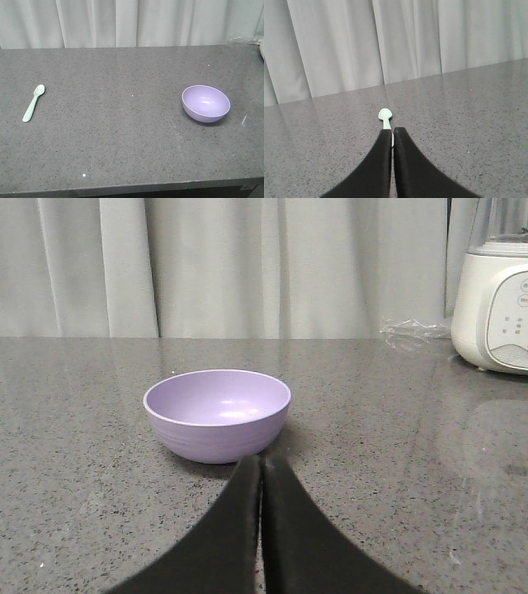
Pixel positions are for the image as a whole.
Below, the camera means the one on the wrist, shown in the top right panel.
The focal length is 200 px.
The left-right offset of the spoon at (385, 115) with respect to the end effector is 0.010 m left.
